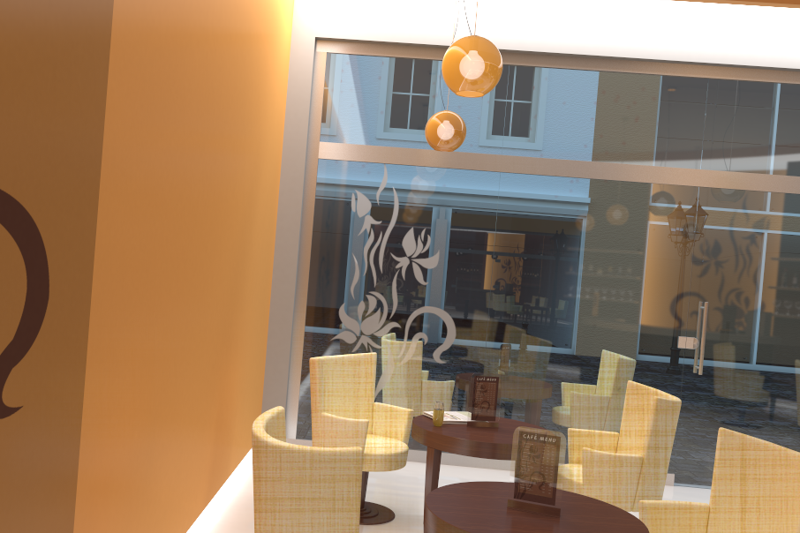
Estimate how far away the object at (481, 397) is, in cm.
485.2
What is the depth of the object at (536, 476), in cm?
315.2
